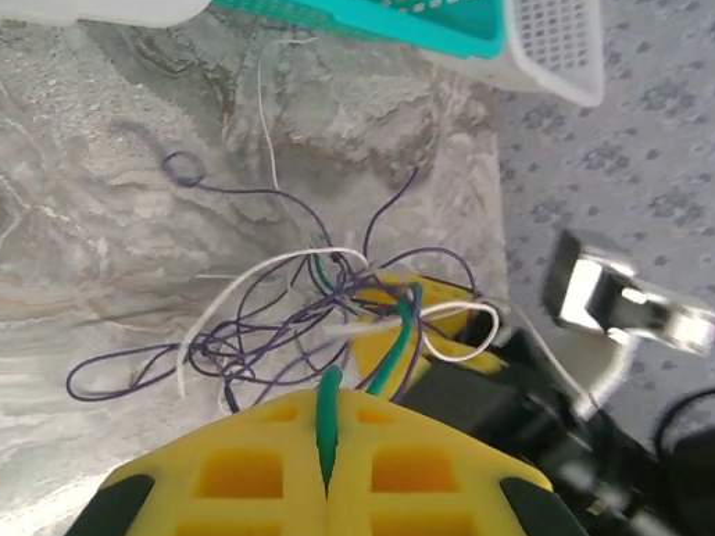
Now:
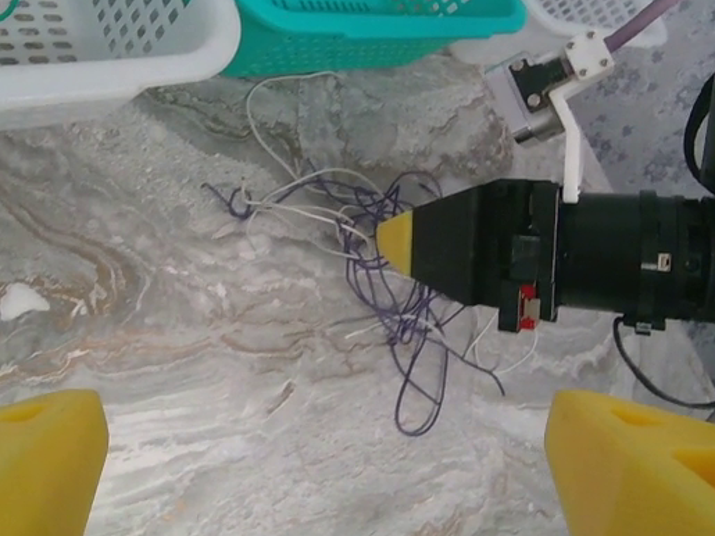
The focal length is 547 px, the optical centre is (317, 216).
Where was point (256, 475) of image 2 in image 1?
[88, 456]
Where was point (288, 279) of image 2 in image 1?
[179, 248]
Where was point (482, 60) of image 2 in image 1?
[438, 61]
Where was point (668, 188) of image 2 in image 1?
[545, 233]
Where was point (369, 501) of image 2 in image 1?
hidden
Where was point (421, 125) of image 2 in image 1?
[361, 111]
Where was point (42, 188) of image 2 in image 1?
out of view
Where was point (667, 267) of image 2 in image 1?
moved
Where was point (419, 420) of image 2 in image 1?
hidden
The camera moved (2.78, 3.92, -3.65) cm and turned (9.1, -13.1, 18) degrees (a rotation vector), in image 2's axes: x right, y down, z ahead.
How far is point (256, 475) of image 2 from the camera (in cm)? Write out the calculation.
Match in image 1: (88, 456)
Lens distortion: small
Corrected for the turn = (88, 456) rotated by (-9.1, 13.1, -18) degrees = (308, 595)
Shift in y = 595 - 475 = 120 px
Pixels from centre = 595 - 216 = 379 px
Depth = (focal length * move down - pixels from centre * move ahead) / shift = (547 * 3.92 - 379 * (-3.65)) / 120 = (2144.24 - (-1383.35)) / 120 = 3527.59 / 120 = 29.4 cm
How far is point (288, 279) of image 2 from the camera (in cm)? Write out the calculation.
Match in image 1: (179, 248)
Lens distortion: small
Corrected for the turn = (179, 248) rotated by (-9.1, 13.1, -18) degrees = (333, 356)
Shift in y = 356 - 279 = 77 px
Pixels from centre = 356 - 216 = 140 px
Depth = (focal length * move down - pixels from centre * move ahead) / shift = (547 * 3.92 - 140 * (-3.65)) / 77 = (2144.24 - (-511)) / 77 = 2655.24 / 77 = 34.5 cm
